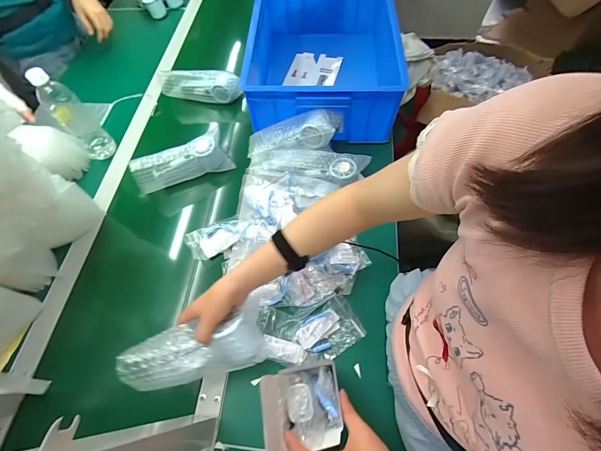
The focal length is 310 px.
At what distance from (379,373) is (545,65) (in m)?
1.509

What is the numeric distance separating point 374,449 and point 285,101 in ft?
1.971

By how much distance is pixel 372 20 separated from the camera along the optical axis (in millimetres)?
930

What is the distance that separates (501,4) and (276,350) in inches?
104.22

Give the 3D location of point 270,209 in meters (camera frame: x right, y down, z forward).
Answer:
(-0.061, -0.032, 0.618)

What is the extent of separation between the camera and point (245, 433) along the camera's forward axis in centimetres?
49.1

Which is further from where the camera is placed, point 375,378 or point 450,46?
point 450,46

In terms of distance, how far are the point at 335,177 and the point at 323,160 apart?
0.044 metres

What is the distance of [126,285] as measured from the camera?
2.541 feet

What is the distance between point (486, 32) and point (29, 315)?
2570 millimetres

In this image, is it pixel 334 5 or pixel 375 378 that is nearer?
pixel 375 378

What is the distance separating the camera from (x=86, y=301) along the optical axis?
0.684 meters

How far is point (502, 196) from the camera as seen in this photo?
0.178 m

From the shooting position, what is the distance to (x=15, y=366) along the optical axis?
0.541 metres

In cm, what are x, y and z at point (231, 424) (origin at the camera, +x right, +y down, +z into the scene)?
(-11.1, 32.2, 49.5)

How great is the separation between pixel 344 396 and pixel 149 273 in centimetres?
66.7

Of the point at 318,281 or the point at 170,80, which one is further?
the point at 170,80

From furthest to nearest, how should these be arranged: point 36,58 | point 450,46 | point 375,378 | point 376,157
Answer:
point 450,46
point 36,58
point 376,157
point 375,378

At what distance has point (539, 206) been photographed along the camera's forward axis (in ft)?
0.546

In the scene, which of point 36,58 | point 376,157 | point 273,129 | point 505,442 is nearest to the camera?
point 505,442

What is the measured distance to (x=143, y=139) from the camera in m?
0.914

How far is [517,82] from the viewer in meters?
1.323

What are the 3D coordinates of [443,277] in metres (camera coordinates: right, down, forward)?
(0.125, 0.046, 0.267)
